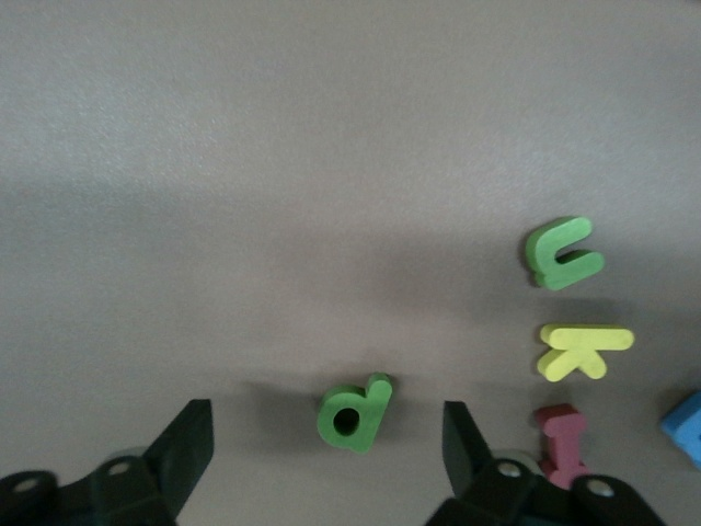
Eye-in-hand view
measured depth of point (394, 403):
0.175 m
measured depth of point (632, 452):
0.181 m
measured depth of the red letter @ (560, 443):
0.171 m
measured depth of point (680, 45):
0.157 m
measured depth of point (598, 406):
0.177 m
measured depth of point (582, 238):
0.159 m
